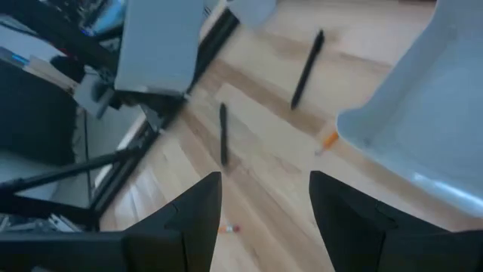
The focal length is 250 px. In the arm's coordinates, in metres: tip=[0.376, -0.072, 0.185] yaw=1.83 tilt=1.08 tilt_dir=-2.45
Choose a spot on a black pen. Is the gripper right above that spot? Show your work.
Black pen: at (319, 40)
Where the gripper would land: (376, 241)
Offset right in the image ≈ -0.001 m
Offset up in the image ≈ 0.302 m
Image right, in the arm's axes = (cos(yaw), sin(yaw)) = (cos(1.83), sin(1.83)) = (-0.256, 0.967)
Image up, in the arm's axes = (-sin(yaw), cos(yaw)) = (-0.967, -0.256)
Move = offset right · image right + offset up · image up = -0.001 · (-0.256, 0.967) + 0.302 · (-0.967, -0.256) = (-0.292, -0.078) m
Goal = tip + move = (0.376, -0.072) + (-0.292, -0.078) = (0.084, -0.150) m
Length of the move = √((-0.292)² + (-0.078)²) = 0.302 m
Lined up (within 0.02 m)? 0.302 ≥ 0.02, so no
